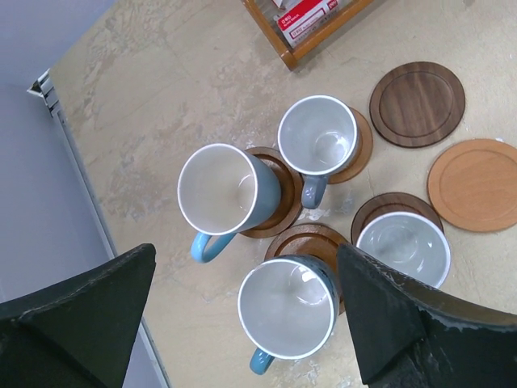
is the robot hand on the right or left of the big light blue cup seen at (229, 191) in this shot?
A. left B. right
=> B
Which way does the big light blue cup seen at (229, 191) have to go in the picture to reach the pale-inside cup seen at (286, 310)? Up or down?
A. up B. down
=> B
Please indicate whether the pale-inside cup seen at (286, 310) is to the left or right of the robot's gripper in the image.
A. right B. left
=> A
